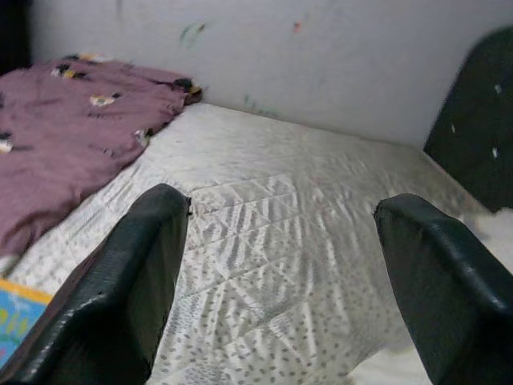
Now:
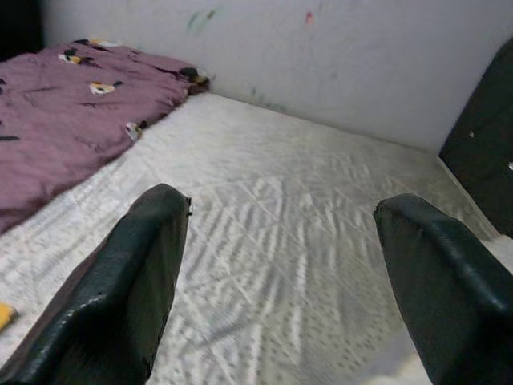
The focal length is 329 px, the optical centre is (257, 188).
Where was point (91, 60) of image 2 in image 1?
[85, 75]
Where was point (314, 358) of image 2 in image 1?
[362, 327]
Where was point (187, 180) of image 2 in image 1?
[205, 181]
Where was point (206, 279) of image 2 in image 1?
[247, 266]
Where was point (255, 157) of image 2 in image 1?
[261, 158]
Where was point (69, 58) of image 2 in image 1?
[62, 73]
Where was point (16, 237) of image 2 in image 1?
[55, 238]
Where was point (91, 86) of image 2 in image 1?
[91, 98]
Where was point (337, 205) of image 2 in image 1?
[346, 197]
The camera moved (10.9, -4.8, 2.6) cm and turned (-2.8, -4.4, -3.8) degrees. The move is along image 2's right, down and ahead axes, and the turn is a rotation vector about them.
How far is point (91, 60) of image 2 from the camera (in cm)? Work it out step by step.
In image 1: (85, 75)
Lens distortion: small
With the camera's turn undone = (85, 75) rotated by (2.8, 4.4, 3.8) degrees = (121, 51)
Parallax in x = 121 - 91 = 30 px
Pixels from centre = 121 - 257 = -136 px
Depth = (focal length * move right - pixels from centre * move ahead) / parallax = (329 * 10.9 - (-136) * 2.6) / 30 = (3586.1 - (-353.6)) / 30 = 3939.7 / 30 = 131.3 cm
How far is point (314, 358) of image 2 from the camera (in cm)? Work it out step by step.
In image 1: (362, 327)
Lens distortion: small
With the camera's turn undone = (362, 327) rotated by (2.8, 4.4, 3.8) degrees = (379, 319)
Parallax in x = 379 - 314 = 65 px
Pixels from centre = 379 - 257 = 122 px
Depth = (focal length * move right - pixels from centre * move ahead) / parallax = (329 * 10.9 - 122 * 2.6) / 65 = (3586.1 - 317.2) / 65 = 3268.9 / 65 = 50.3 cm
